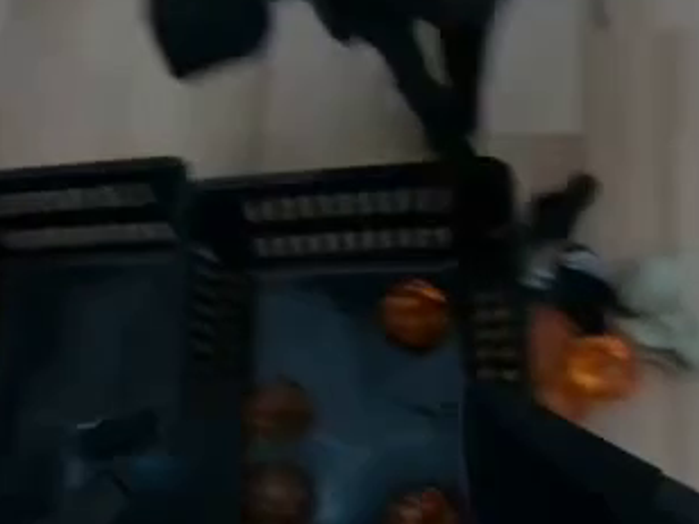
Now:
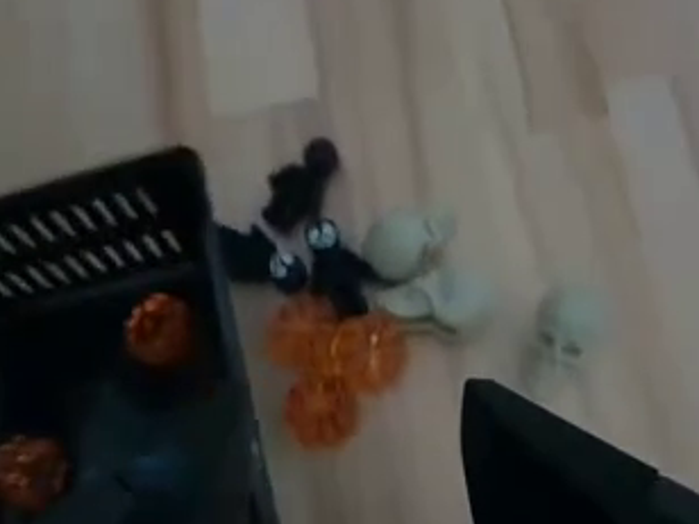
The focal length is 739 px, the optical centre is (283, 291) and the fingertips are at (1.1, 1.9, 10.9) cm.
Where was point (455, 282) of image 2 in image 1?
[698, 326]
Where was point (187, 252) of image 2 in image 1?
[455, 249]
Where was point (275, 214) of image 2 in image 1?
[534, 232]
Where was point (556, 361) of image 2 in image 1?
out of view
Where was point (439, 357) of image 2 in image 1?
[662, 385]
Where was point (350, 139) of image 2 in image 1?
[607, 180]
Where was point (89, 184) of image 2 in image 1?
[409, 176]
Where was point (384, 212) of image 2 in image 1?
[631, 250]
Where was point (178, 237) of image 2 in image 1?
[453, 234]
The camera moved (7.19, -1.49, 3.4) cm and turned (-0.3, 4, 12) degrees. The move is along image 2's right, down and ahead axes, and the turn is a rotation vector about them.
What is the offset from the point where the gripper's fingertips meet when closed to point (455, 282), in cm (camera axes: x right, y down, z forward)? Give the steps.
Match in image 1: (698, 326)
Lens distortion: small
Corrected for the turn = (698, 326) rotated by (0.3, -4, -12) degrees = (631, 242)
Parallax in x = 631 - 455 = 176 px
Pixels from centre = 631 - 283 = 348 px
Depth = (focal length * move right - pixels from centre * move ahead) / parallax = (739 * 7.19 - 348 * 3.4) / 176 = (5313.41 - 1183.2) / 176 = 4130.21 / 176 = 23.5 cm
Right of the camera = (x - centre x) * depth / focal length = (455 - 283) * 23.5 / 739 = 5.5 cm
Down from the camera = (y - centre y) * depth / focal length = (282 - 291) * 23.5 / 739 = -0.3 cm
From the fingertips = (right, down, depth) - fingertips = (5.5, -0.3, 23.5) - (1.1, 1.9, 10.9) = (4.4, -2.2, 12.6) cm
Between the fingers? no
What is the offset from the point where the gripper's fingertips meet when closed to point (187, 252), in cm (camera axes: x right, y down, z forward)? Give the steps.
Match in image 1: (455, 249)
Lens distortion: small
Corrected for the turn = (455, 249) rotated by (0.3, -4, -12) degrees = (389, 217)
Parallax in x = 389 - 187 = 202 px
Pixels from centre = 389 - 283 = 106 px
Depth = (focal length * move right - pixels from centre * move ahead) / parallax = (739 * 7.19 - 106 * 3.4) / 202 = (5313.41 - 360.4) / 202 = 4953.01 / 202 = 24.5 cm
Right of the camera = (x - centre x) * depth / focal length = (187 - 283) * 24.5 / 739 = -3.2 cm
Down from the camera = (y - centre y) * depth / focal length = (252 - 291) * 24.5 / 739 = -1.3 cm
From the fingertips = (right, down, depth) - fingertips = (-3.2, -1.3, 24.5) - (1.1, 1.9, 10.9) = (-4.3, -3.2, 13.6) cm
Between the fingers? no
